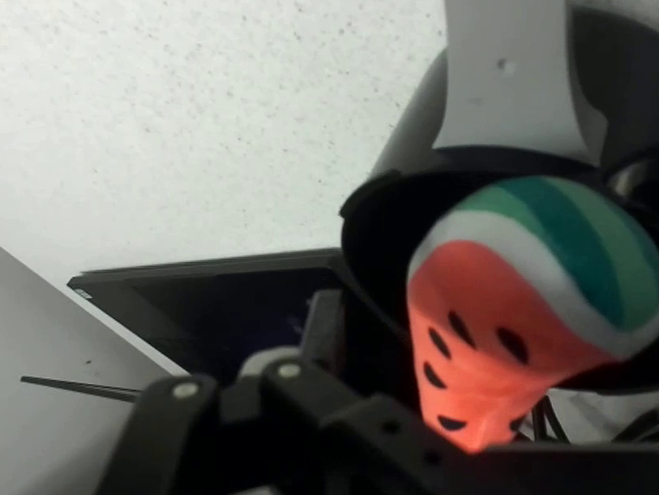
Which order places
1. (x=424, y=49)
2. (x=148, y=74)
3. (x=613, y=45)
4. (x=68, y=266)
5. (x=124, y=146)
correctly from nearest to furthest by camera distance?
1. (x=613, y=45)
2. (x=424, y=49)
3. (x=148, y=74)
4. (x=124, y=146)
5. (x=68, y=266)

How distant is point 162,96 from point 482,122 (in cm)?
22.0

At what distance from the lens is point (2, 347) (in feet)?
2.339

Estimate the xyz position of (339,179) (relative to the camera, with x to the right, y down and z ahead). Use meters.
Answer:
(0.005, -0.035, 0.306)

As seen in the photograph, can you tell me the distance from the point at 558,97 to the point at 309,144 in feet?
0.597

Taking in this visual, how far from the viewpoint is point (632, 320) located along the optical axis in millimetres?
117

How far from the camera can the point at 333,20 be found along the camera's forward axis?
0.224 meters

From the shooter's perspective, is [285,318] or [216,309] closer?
[285,318]

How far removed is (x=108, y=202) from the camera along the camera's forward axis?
45.0cm

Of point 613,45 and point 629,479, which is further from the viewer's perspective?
point 613,45

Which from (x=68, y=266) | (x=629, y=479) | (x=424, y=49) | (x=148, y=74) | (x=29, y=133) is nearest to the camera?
(x=629, y=479)

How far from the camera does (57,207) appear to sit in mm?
500

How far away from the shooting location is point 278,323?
468 millimetres

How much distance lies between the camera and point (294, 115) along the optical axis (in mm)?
279

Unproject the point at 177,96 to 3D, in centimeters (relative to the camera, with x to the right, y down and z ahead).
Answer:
(-7.6, -7.6, 30.7)

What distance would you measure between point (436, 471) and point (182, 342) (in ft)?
1.813

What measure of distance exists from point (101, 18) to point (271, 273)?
7.17 inches

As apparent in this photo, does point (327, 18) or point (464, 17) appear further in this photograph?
point (327, 18)

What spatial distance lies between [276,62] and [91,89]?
13.2 cm

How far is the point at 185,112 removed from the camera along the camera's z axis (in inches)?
12.44

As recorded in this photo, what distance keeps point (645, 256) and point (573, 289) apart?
0.018 meters

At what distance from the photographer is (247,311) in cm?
47.2

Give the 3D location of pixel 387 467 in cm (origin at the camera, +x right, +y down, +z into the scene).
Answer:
(0.8, 3.1, 8.4)
